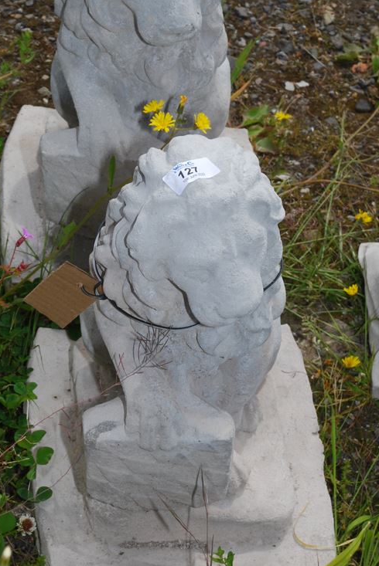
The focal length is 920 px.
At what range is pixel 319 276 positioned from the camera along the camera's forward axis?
130 inches

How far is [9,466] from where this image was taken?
2562mm

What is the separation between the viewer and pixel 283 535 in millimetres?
2466

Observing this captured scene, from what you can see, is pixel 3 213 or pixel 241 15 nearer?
pixel 3 213

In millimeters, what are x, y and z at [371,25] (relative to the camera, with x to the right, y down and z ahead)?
(846, -1196, 4279)

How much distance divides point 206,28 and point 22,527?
57.8 inches

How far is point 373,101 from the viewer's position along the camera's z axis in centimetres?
397

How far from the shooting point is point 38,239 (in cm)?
293

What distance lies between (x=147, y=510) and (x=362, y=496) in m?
0.77

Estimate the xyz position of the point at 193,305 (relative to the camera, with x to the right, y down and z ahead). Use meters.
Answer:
(0.01, 0.04, 1.78)

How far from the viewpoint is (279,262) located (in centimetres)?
189

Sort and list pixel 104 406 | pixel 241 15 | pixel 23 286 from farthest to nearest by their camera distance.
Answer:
pixel 241 15
pixel 23 286
pixel 104 406

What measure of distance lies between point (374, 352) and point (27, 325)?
3.75 ft

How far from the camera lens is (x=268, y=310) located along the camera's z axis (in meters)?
1.92

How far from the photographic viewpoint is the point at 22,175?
3070 mm

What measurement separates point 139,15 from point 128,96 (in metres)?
0.32

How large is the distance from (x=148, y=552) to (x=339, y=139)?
2.02 m

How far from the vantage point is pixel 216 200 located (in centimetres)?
169

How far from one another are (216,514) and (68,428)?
0.48 metres

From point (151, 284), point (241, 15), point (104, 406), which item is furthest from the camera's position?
point (241, 15)

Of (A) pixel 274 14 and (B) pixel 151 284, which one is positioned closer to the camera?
(B) pixel 151 284

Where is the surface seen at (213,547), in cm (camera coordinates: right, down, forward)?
(6, 69, 242)

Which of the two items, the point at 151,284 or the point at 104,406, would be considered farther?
the point at 104,406
